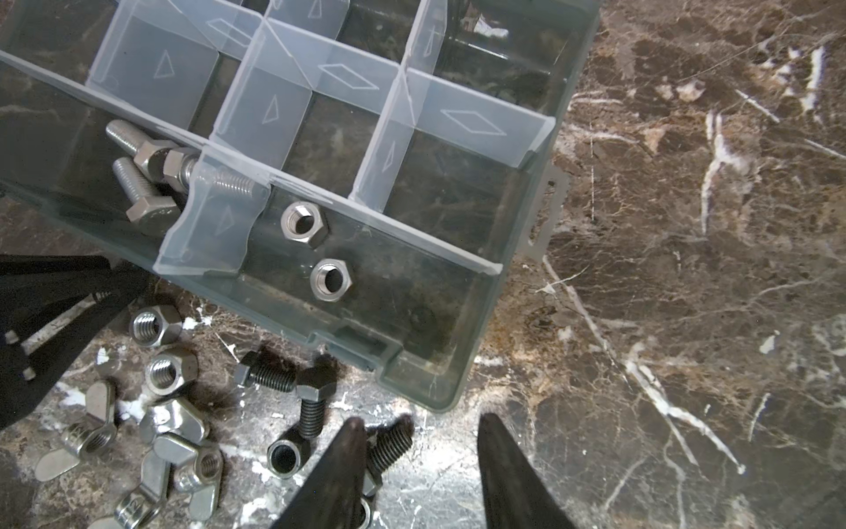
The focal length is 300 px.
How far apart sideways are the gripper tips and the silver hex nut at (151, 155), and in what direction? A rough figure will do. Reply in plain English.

The lateral shift required before the jaws line up with the silver hex nut at (151, 155) is 16 centimeters to the left.

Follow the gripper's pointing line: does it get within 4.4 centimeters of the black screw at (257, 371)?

no

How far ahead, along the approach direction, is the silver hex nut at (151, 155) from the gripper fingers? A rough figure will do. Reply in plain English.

The approach-axis offset between the TCP and the silver hex nut at (151, 155) is 12 centimeters.

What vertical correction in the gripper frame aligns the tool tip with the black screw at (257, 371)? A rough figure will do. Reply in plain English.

The up/down move of the end effector in its own frame that lines it up with the black screw at (257, 371) is 5 centimeters down.

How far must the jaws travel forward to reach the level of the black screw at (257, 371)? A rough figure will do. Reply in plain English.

Depth-wise, along the approach, the black screw at (257, 371) lies in front of the fingers by 7 centimeters.

